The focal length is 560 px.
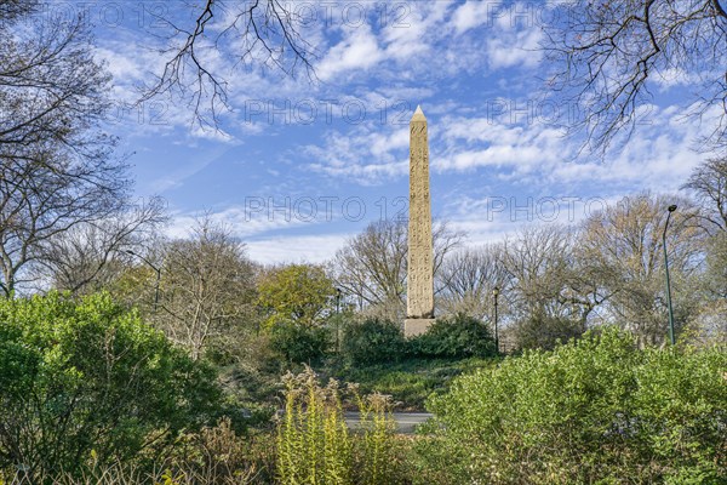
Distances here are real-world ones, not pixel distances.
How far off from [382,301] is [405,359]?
1289cm

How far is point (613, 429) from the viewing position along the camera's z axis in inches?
170

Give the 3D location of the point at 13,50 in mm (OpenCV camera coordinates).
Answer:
(-7354, -4040, 11805)

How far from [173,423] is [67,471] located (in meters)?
1.10

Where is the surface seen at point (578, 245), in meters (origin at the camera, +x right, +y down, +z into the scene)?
(13.20, 0.19, 34.44)

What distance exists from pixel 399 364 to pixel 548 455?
19252mm

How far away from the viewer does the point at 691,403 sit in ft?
13.5

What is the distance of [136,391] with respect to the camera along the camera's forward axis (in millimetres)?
5238

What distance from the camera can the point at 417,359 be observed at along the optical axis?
78.2 ft

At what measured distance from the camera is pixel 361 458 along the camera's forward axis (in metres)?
5.54

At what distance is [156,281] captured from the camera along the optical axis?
2475 cm

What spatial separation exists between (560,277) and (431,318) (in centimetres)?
1070

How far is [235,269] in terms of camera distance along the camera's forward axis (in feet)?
81.3

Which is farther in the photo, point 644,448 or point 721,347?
point 721,347

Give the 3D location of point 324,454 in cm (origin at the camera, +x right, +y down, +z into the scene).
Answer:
(-35, 190, 504)

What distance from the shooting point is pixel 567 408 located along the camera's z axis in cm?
424

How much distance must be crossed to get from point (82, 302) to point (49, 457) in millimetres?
1892

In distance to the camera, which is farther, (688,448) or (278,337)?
(278,337)

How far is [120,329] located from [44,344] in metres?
0.64

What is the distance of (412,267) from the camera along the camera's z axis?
2208 centimetres

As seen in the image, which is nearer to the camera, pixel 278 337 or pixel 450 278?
pixel 278 337

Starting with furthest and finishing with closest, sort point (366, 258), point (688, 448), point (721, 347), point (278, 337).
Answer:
point (366, 258) → point (278, 337) → point (721, 347) → point (688, 448)

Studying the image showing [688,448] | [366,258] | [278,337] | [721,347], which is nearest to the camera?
[688,448]
